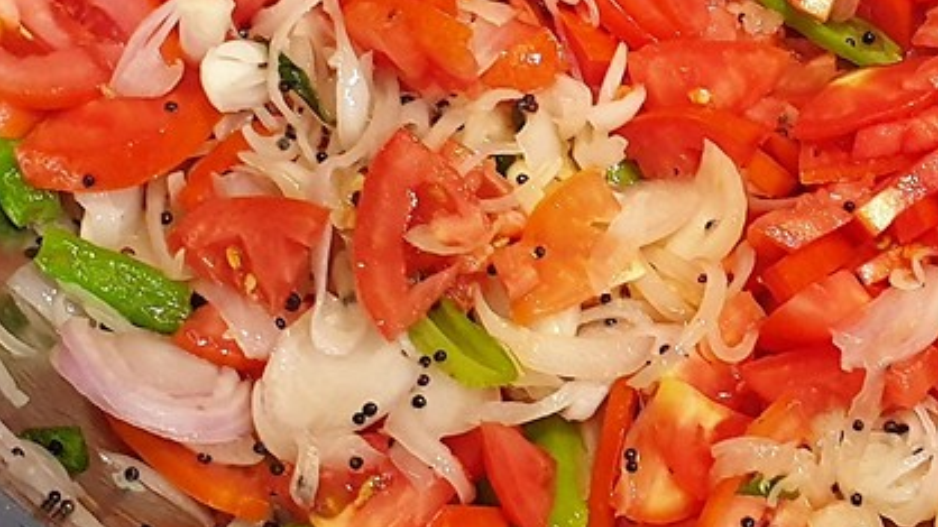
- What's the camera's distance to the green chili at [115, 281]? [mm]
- I'd say 345 millimeters.
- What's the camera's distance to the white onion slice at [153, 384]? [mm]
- I'd say 338 millimeters.
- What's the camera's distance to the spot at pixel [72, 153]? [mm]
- I'd say 349 millimeters.
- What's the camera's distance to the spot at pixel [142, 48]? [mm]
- I'd say 350 millimeters.
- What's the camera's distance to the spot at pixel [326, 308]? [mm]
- I'd say 341 millimeters.
